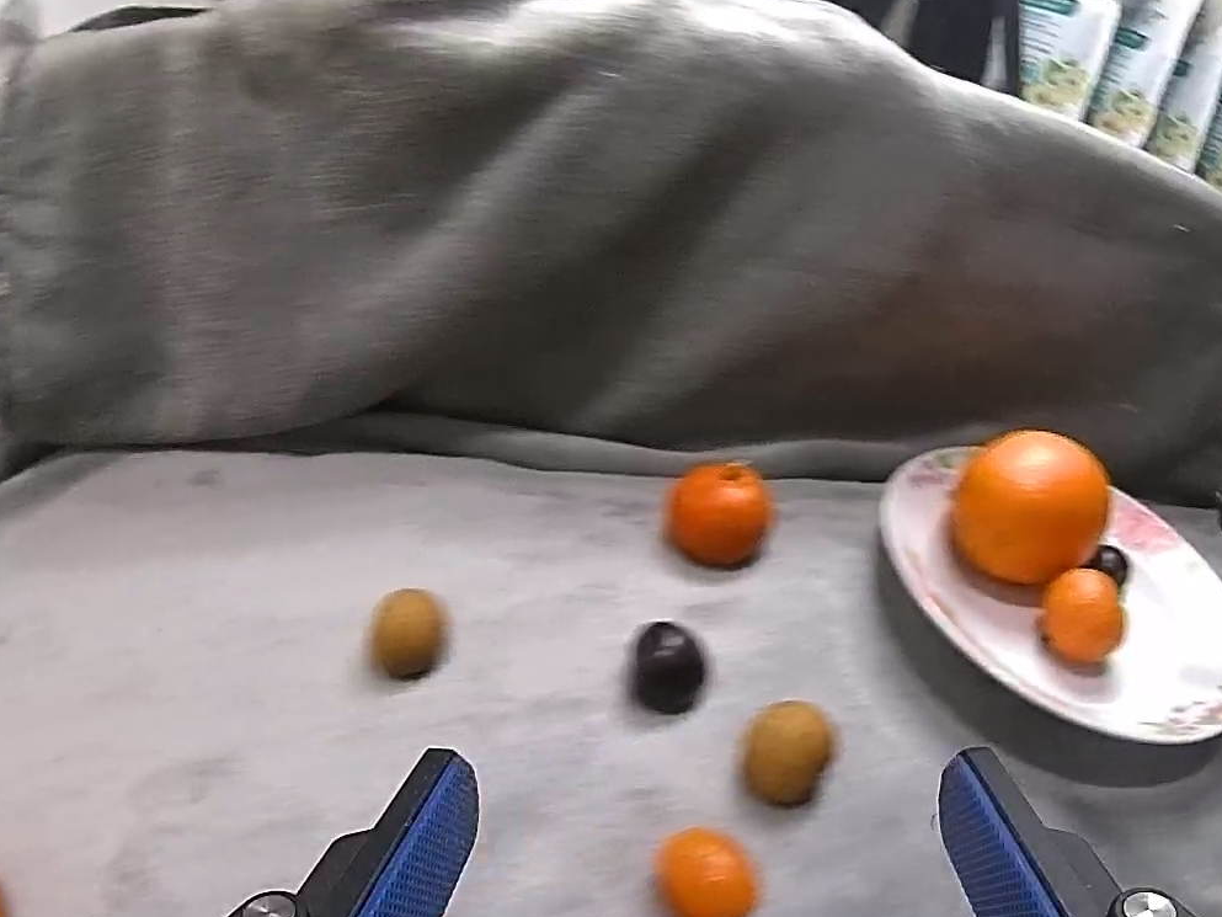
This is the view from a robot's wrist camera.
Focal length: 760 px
Not the pixel distance, the real one: how far is the plum at pixel column 666, row 666 from the small tangerine at pixel column 708, row 878? Give it in m. Number only. 0.072
I'd like to know the width of the plum at pixel column 666, row 666. Give it in m. Number only. 0.024
Estimate how far from the lens the flowered white plate at pixel column 1191, row 689 is. Give it in m. Number only. 0.259
Can you see whether the small tangerine at pixel column 708, row 878 or the plum at pixel column 666, row 666 is farther from the camera? plum
Estimate depth: the heaped grey blanket at pixel column 601, row 206. Give it in m. Number only. 0.258
